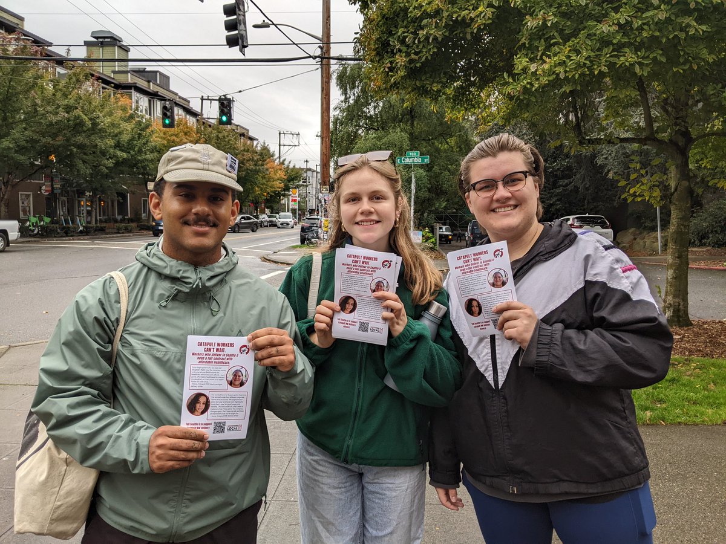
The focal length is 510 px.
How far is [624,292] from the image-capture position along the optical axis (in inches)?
64.7

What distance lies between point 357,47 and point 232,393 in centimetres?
1675

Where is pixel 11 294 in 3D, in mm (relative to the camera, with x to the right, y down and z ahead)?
(-7361, 475, 10633)

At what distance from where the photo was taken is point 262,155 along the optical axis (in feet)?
178

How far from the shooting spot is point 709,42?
17.7ft

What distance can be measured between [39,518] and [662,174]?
832 cm

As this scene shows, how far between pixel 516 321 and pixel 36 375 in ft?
18.6

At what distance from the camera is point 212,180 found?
173cm

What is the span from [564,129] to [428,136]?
1802 cm

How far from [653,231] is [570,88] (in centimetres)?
2423

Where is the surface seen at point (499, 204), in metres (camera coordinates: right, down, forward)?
(0.51, -0.25, 1.89)

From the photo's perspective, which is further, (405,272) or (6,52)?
(6,52)

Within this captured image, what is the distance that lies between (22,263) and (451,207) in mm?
24331

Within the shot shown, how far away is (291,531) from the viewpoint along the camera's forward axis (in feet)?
9.64

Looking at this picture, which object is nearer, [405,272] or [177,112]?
[405,272]

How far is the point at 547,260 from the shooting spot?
1784mm

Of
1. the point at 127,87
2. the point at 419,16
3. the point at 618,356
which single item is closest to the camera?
the point at 618,356

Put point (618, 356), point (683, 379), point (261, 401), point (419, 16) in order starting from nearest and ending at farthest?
point (618, 356) → point (261, 401) → point (683, 379) → point (419, 16)

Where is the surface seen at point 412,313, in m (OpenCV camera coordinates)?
(0.20, 0.17, 2.03)

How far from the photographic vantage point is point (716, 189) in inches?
917

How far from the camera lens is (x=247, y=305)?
176cm

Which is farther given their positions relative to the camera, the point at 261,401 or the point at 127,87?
the point at 127,87

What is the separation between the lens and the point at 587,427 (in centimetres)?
166
